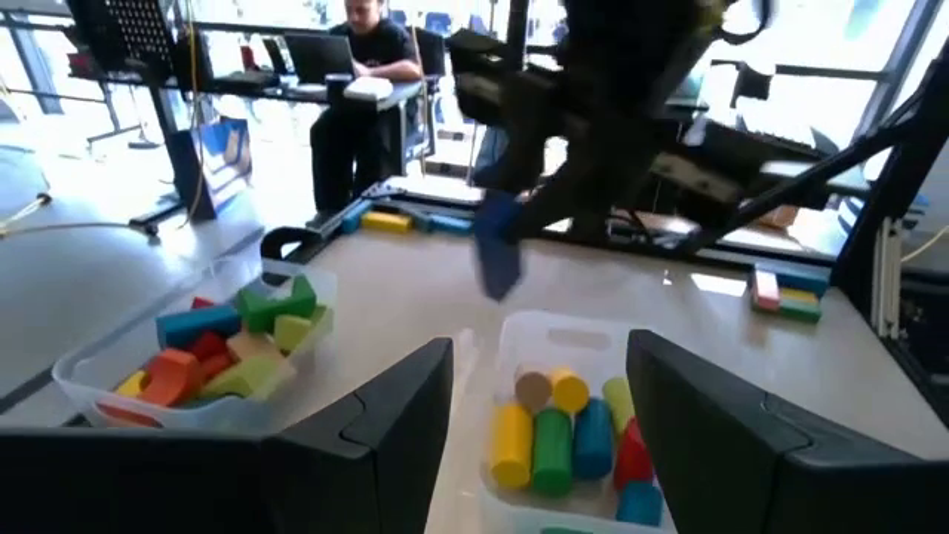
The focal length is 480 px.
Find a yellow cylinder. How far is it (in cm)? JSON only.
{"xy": [512, 432], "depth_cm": 37.1}
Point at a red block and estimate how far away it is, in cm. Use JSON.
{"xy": [633, 462], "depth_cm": 33.9}
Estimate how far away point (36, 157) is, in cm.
338.3
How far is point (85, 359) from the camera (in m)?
0.36
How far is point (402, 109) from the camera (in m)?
2.32
